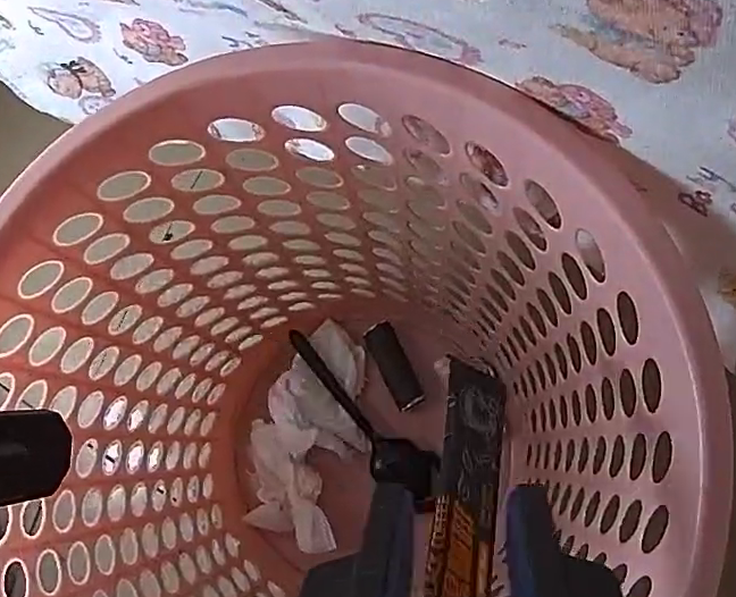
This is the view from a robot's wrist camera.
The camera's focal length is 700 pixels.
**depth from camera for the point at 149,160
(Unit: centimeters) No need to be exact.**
22

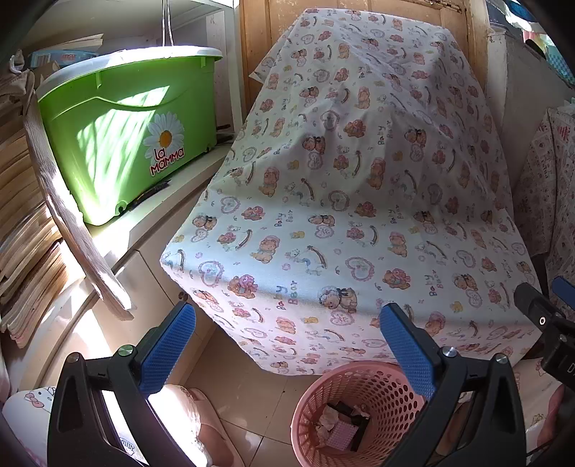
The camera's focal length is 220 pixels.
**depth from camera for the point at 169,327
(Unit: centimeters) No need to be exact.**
8

